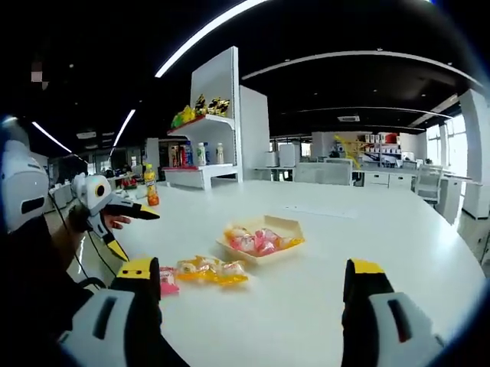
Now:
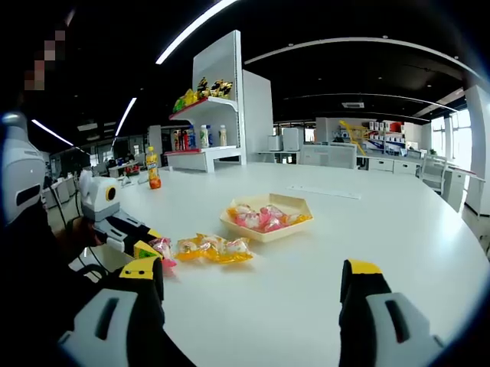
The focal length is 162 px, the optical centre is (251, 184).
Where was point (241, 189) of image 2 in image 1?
[237, 209]
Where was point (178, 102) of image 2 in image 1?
[176, 118]
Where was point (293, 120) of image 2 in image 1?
[290, 135]
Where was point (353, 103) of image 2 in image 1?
[348, 117]
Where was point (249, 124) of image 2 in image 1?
[246, 140]
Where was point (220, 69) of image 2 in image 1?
[218, 86]
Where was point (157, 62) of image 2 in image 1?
[156, 75]
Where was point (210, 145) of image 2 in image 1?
[208, 163]
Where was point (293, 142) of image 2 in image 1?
[289, 158]
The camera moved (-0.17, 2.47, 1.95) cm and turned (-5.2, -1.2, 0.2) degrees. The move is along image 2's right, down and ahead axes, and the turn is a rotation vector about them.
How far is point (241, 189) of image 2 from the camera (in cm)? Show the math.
Match in image 1: (237, 209)
Lens distortion: small
Without the rotation = (237, 209) rotated by (5.2, 1.2, -0.2) degrees = (241, 194)
Disparity in y = 194 - 189 = 5 px, too small to triangulate
Depth ~ 65.2 cm
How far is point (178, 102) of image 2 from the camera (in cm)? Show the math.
Match in image 1: (176, 118)
Lens distortion: too large to triangulate
Depth ~ 128.1 cm
